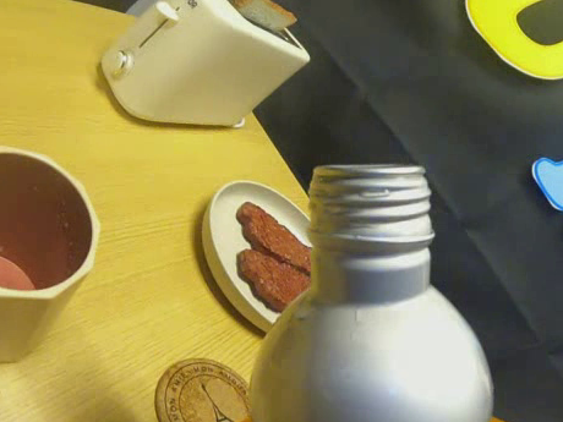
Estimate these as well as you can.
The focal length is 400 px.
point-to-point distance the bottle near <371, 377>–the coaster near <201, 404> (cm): 22.4
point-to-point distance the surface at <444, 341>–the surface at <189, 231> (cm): 32.9
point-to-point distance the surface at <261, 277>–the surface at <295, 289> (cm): 4.3
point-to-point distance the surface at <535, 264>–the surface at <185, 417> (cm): 59.1
